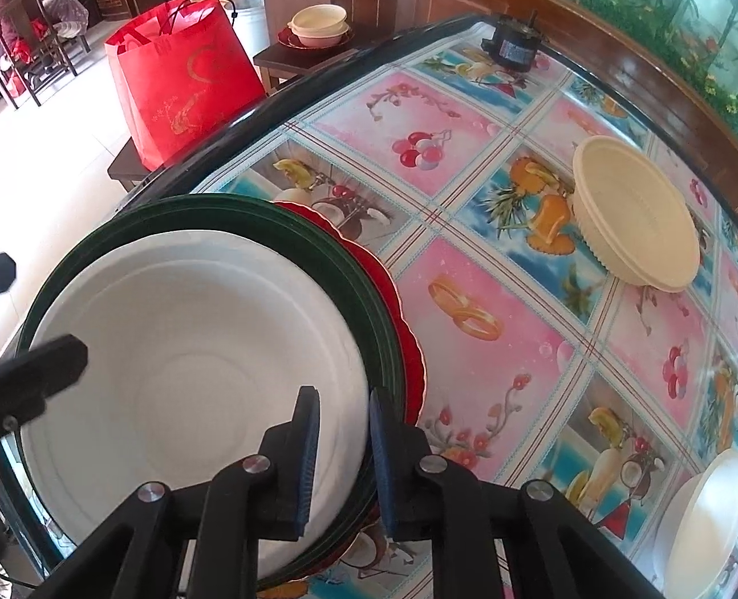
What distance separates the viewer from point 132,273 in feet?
0.431

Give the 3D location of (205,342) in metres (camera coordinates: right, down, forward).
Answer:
(-0.078, 0.021, 0.155)

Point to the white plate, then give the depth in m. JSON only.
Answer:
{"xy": [188, 376], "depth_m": 0.152}

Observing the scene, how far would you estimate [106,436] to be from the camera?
0.394 feet

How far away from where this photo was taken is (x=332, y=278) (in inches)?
5.75

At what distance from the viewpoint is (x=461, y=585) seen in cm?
4.2

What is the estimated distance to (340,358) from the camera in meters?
0.123

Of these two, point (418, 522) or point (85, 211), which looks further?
point (85, 211)

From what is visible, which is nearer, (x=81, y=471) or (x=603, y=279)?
(x=81, y=471)

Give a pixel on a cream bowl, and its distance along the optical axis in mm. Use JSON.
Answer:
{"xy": [632, 211], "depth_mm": 253}

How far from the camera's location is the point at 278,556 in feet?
0.292

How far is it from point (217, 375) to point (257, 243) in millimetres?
66

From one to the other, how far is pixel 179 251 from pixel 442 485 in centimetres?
13.3

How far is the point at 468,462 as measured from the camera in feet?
0.573

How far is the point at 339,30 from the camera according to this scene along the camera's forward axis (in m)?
0.688

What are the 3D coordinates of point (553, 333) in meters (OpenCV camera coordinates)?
(0.120, 0.022, 0.206)

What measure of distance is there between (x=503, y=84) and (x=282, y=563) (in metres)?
0.430

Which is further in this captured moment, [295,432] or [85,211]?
[85,211]

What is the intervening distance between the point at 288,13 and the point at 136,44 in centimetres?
98.5

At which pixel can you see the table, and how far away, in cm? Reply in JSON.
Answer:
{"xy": [490, 274], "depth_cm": 21.8}
